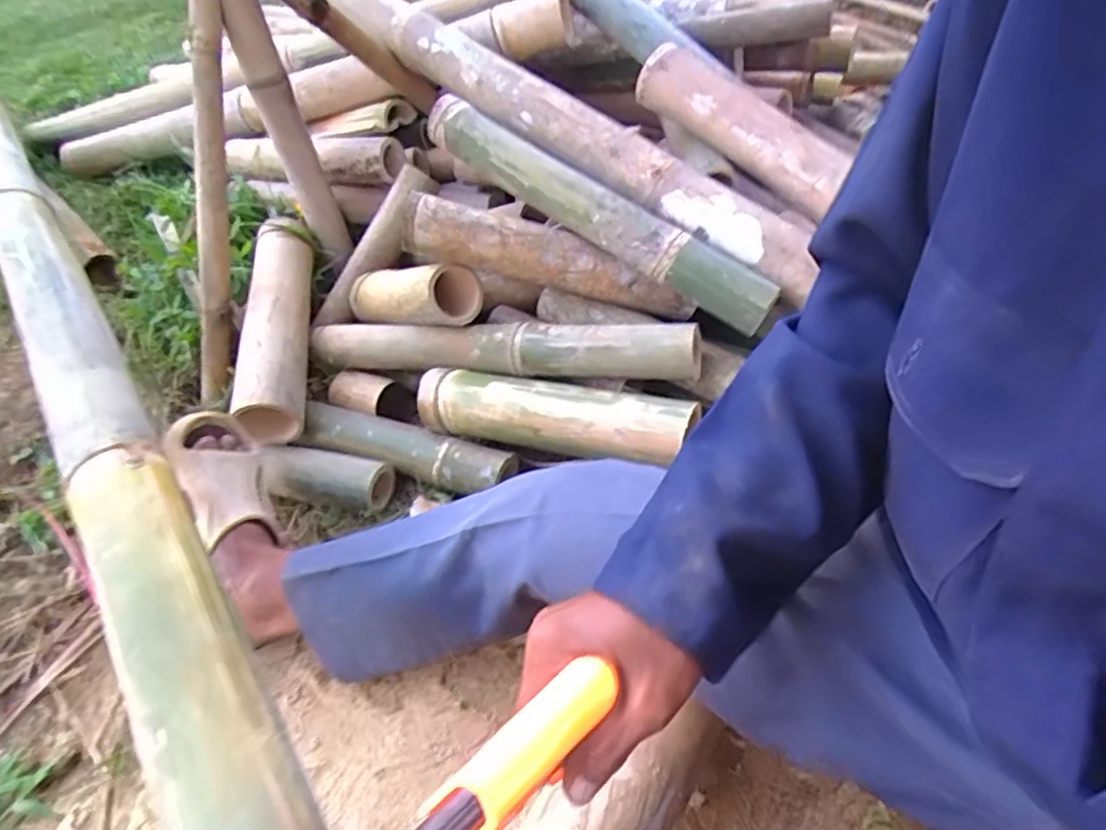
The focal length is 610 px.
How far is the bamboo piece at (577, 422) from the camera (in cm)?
73.7
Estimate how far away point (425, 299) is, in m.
0.810
